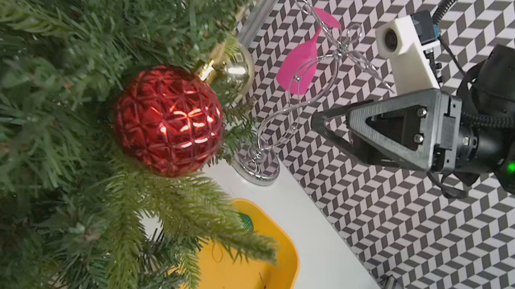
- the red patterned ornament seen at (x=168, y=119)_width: 5.2 cm.
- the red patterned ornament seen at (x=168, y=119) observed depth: 13.8 cm.
